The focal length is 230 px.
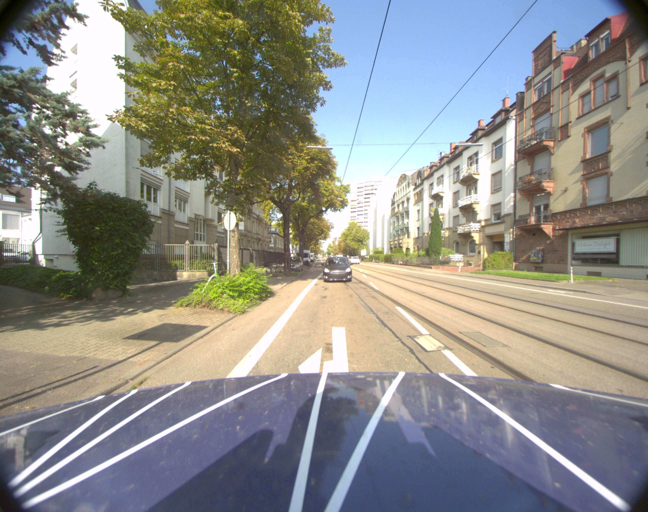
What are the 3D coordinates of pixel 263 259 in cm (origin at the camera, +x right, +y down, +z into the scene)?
(-730, 10, 2679)

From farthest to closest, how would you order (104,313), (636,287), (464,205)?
(464,205), (636,287), (104,313)

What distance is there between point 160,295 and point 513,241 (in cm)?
2898

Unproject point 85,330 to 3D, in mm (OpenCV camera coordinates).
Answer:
(-5035, 1519, 4780)

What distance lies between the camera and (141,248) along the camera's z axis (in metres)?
7.50

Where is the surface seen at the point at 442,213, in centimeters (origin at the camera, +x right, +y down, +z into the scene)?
(1808, -684, 3497)

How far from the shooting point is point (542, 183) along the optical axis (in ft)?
62.4

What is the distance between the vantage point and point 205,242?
25967mm

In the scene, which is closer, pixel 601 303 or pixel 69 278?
pixel 69 278

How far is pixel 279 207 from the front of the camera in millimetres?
17981

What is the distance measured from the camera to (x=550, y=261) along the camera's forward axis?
19.2 meters

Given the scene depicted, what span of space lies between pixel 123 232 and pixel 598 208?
26.8m

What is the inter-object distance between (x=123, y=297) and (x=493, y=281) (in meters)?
20.3

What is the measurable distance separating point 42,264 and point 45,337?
1067 inches

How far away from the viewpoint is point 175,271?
1466cm

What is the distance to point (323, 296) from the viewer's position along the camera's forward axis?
911 centimetres

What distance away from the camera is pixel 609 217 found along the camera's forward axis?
15.3 m

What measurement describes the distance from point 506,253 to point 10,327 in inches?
1187

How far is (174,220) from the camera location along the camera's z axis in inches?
769

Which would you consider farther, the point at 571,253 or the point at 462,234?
the point at 462,234

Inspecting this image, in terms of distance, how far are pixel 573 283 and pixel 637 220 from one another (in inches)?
236

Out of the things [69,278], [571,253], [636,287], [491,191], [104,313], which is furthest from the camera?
[491,191]
